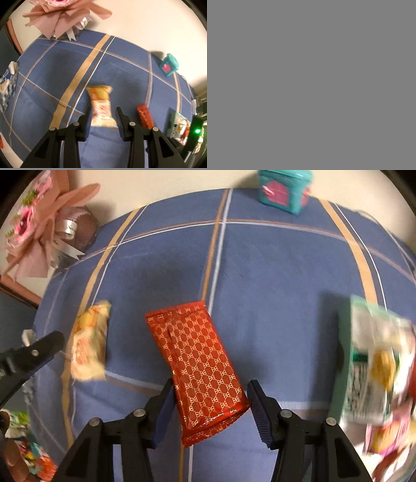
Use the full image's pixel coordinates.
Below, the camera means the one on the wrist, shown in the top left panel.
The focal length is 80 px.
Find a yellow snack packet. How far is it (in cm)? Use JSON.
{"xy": [101, 104], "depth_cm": 16.6}
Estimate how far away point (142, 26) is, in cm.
24.4
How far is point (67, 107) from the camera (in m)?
0.187
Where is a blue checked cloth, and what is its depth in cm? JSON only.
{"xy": [51, 77], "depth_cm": 21.1}
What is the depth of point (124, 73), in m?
0.252
